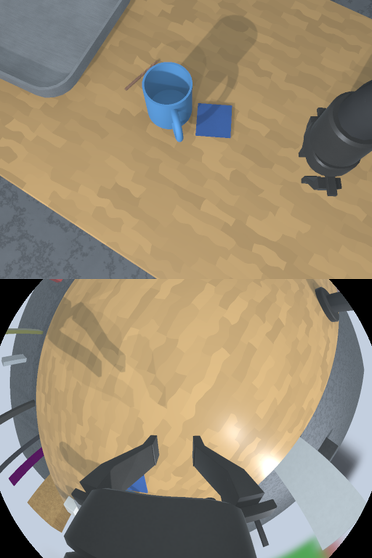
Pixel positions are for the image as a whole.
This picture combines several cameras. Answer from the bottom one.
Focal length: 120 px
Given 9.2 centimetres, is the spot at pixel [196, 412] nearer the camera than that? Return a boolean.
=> False
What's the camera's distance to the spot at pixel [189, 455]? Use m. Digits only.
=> 0.171
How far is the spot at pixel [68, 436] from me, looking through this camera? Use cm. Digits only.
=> 16.0
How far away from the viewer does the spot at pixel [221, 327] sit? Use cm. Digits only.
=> 11.1
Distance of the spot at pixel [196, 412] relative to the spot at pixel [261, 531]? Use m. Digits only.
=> 2.876
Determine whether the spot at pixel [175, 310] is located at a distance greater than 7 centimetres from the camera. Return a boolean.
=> True
